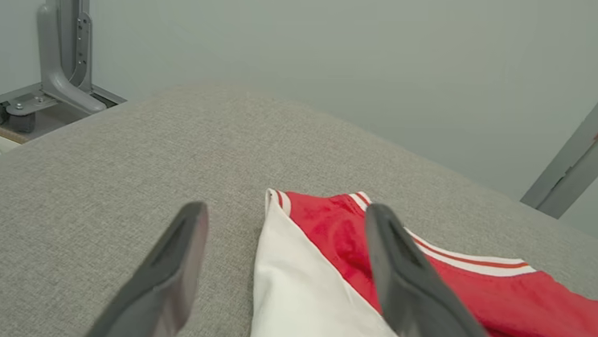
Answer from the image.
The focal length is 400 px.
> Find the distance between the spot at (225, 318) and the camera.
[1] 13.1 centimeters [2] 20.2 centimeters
2
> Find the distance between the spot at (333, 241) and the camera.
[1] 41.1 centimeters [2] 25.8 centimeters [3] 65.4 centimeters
2
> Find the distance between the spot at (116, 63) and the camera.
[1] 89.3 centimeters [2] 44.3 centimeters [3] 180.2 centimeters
1
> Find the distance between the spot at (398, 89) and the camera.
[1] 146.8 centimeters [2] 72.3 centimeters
2
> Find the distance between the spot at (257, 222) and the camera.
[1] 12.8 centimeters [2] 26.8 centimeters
2
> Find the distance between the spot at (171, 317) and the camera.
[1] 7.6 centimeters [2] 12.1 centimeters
1
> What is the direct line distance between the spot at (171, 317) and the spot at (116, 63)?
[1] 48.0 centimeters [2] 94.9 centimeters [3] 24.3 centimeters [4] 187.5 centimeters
2
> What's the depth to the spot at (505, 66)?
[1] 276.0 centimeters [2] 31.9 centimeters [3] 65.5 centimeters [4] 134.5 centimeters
3
